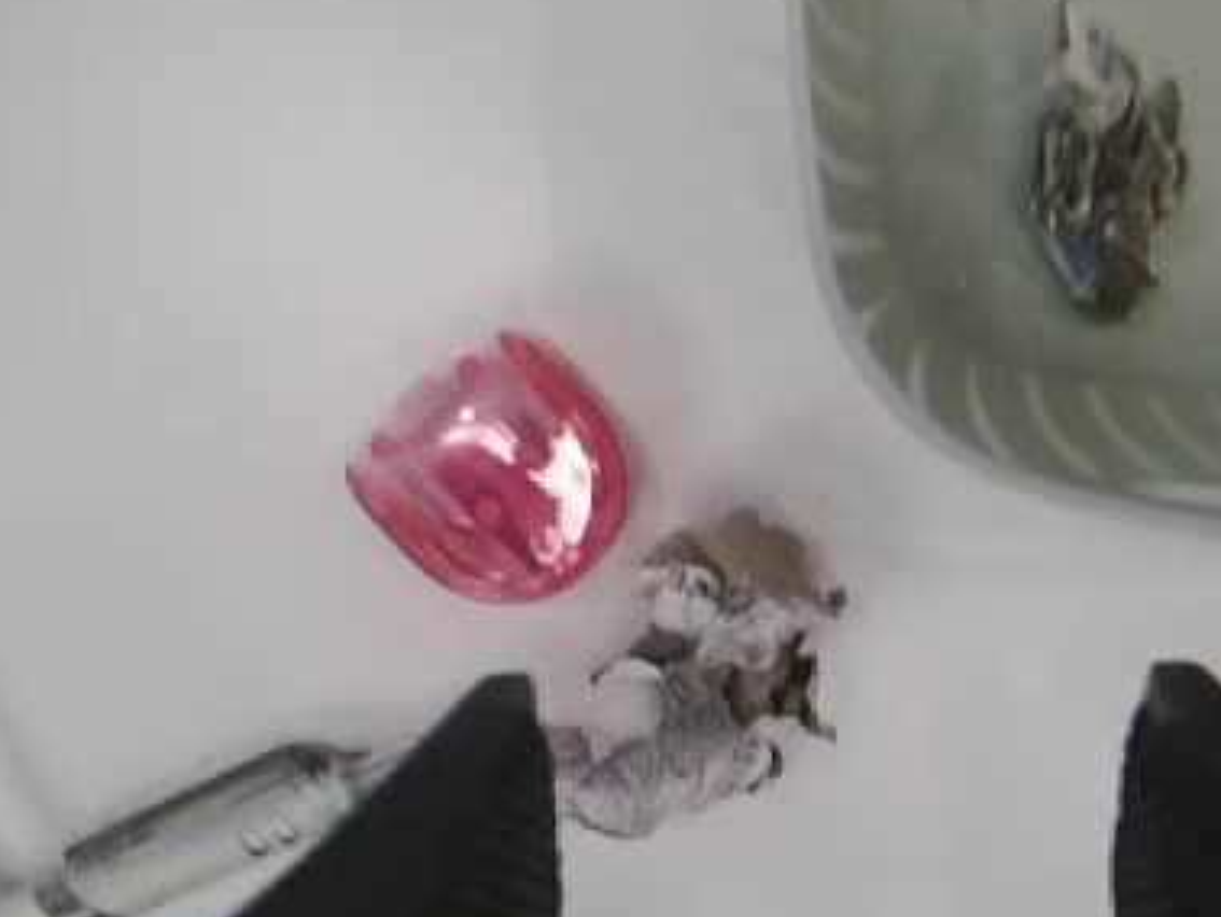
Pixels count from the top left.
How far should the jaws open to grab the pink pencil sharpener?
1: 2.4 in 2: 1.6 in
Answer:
2
